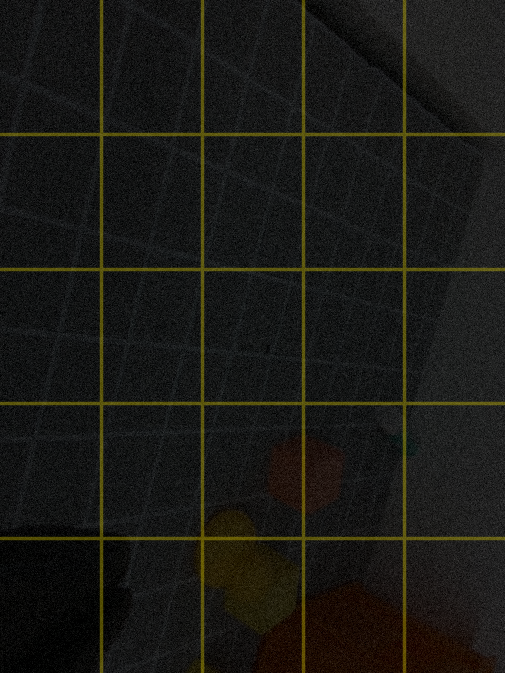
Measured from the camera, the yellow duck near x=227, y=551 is 0.400m away.
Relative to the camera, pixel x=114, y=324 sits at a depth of 0.319m.
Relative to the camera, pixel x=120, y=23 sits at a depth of 0.284m.
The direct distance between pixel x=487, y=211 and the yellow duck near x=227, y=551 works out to 0.396m.
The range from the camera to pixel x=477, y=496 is 0.567m.
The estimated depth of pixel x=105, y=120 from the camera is 0.289m.
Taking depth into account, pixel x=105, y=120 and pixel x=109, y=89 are 0.013m apart.
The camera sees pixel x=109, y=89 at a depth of 0.287m.
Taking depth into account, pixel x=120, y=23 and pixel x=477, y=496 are 0.478m apart.
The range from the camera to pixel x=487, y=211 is 0.595m.
